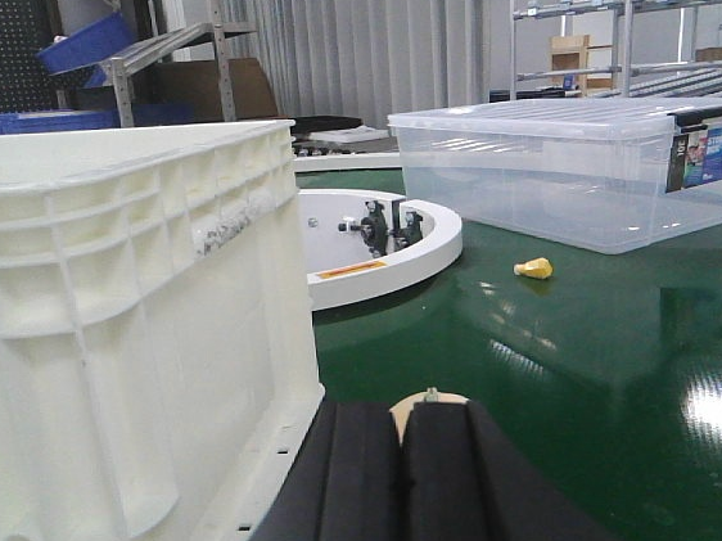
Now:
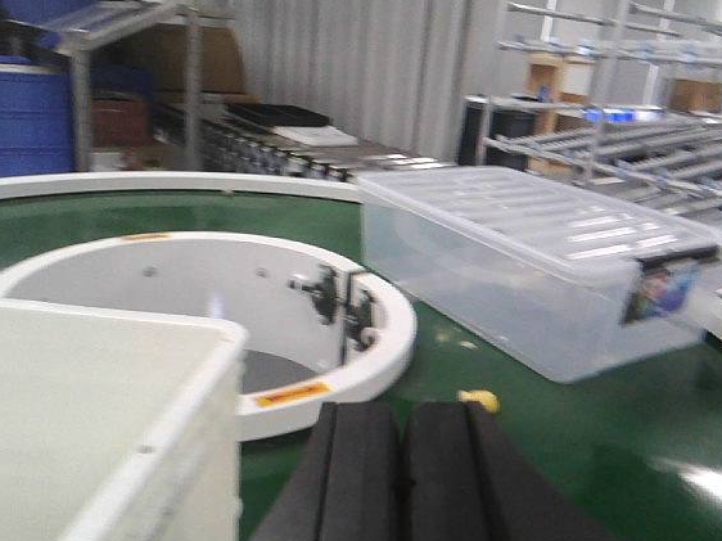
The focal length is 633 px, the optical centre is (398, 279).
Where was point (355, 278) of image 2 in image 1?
[399, 204]
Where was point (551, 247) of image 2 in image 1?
[588, 123]
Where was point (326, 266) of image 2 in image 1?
[371, 201]
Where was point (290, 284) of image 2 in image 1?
[341, 228]
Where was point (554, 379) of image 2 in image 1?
[607, 252]
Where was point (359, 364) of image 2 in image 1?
[413, 247]
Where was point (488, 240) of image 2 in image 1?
[525, 130]
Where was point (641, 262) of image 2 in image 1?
[680, 119]
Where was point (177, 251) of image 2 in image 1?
hidden
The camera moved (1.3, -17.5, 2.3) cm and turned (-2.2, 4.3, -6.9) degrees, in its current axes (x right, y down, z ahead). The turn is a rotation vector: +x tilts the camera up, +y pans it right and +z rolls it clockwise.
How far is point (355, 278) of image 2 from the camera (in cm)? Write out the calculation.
In image 1: (399, 204)
Lens distortion: small
With the camera's turn undone = (399, 204) rotated by (2.2, -4.3, 6.9) degrees = (362, 177)
Shift in y = 177 - 278 = -101 px
Pixels from centre = 177 - 279 = -102 px
Depth = (focal length * move down - pixels from centre * move ahead) / shift = (633 * (-17.5) - (-102) * 2.3) / (-101) = (-11077.5 - (-234.6)) / (-101) = -10842.9 / (-101) = 107.4 cm
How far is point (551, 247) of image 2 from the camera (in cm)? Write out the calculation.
In image 1: (588, 123)
Lens distortion: small
With the camera's turn undone = (588, 123) rotated by (2.2, -4.3, 6.9) degrees = (557, 121)
Shift in y = 121 - 247 = -126 px
Pixels from centre = 121 - 279 = -158 px
Depth = (focal length * move down - pixels from centre * move ahead) / shift = (633 * (-17.5) - (-158) * 2.3) / (-126) = (-11077.5 - (-363.4)) / (-126) = -10714.1 / (-126) = 85.0 cm
